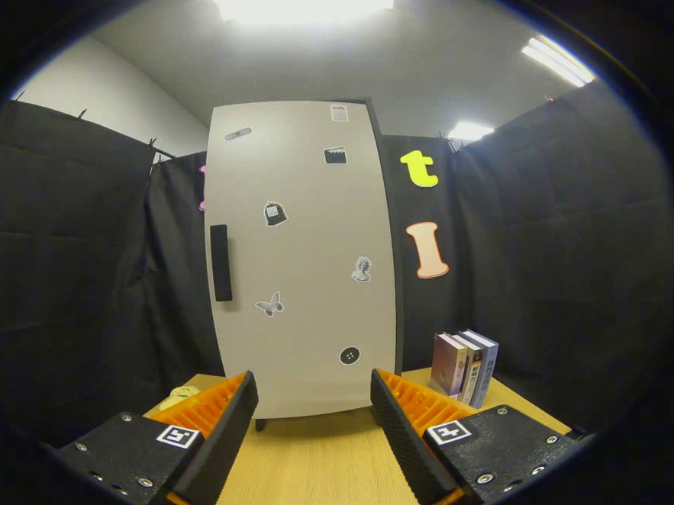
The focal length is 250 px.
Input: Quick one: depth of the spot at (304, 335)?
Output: About 425 mm
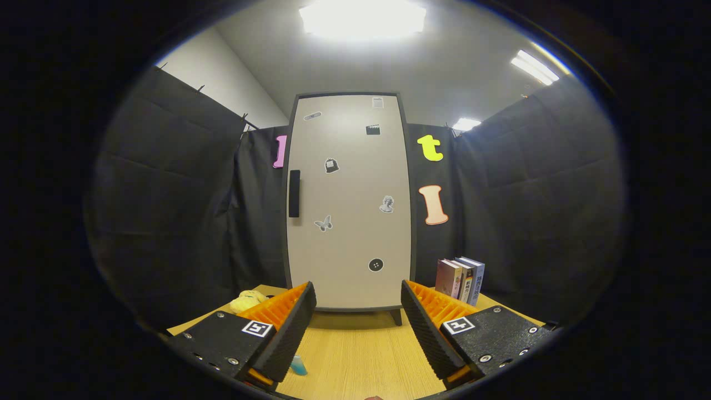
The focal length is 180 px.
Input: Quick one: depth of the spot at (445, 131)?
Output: About 1251 mm
